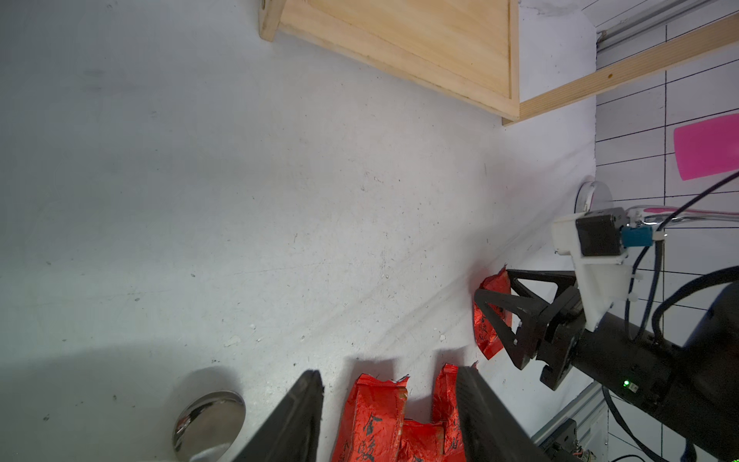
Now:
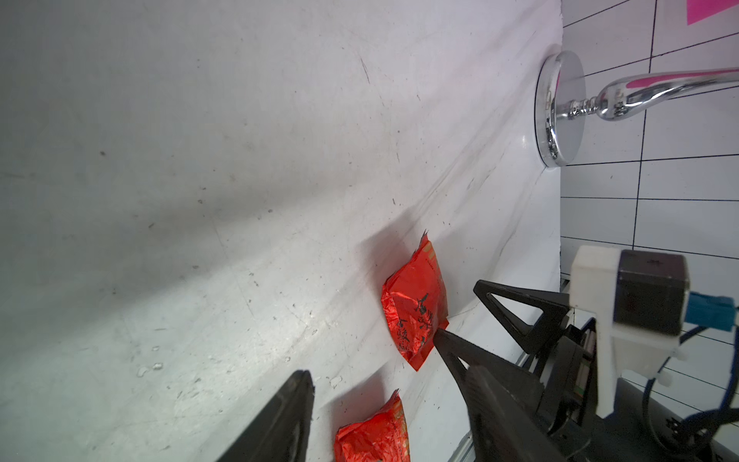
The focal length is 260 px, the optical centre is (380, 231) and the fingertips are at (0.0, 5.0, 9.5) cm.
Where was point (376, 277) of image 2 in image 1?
[469, 284]
